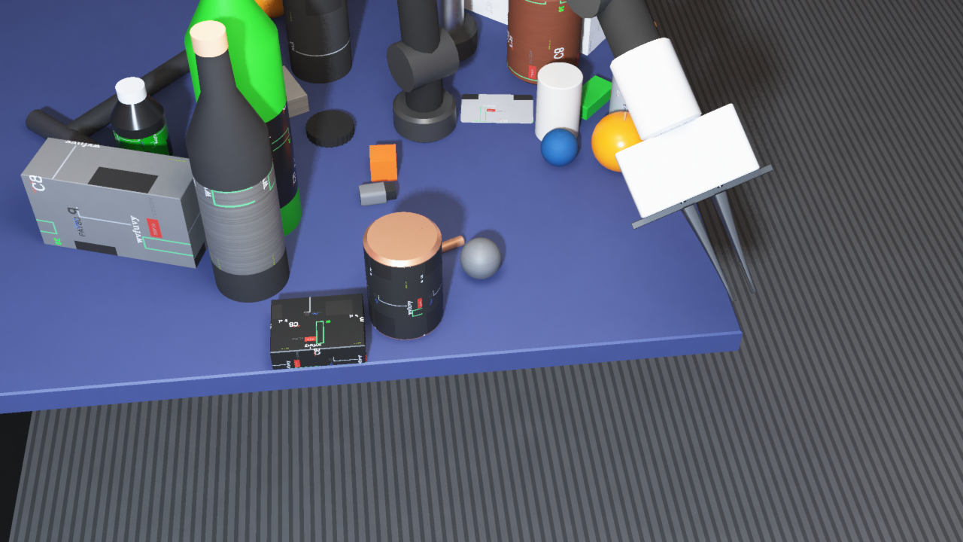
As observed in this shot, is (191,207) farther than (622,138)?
No

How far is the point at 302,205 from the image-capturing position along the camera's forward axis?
52.24 inches

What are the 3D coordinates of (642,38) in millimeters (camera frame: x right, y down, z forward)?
(136, -196, 1023)

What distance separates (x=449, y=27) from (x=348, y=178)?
0.849ft

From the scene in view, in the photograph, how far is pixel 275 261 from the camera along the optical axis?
1.21 metres

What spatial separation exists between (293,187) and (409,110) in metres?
0.19

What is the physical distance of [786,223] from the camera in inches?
88.71

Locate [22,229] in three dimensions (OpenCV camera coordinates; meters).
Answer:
(-0.492, -0.044, 1.297)

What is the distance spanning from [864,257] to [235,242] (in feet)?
4.55

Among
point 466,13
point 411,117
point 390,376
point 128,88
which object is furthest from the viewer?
point 466,13

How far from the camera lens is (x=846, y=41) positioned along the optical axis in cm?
266.6

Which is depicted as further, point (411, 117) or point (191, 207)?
point (411, 117)

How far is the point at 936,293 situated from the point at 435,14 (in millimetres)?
1219

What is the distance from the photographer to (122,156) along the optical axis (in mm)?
1232

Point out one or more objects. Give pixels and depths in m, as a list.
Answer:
- plug (377,193): 1.316 m
- block (594,95): 1.438 m

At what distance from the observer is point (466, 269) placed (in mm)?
1231

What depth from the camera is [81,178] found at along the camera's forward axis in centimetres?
120.9

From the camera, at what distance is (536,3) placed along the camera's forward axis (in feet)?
4.57
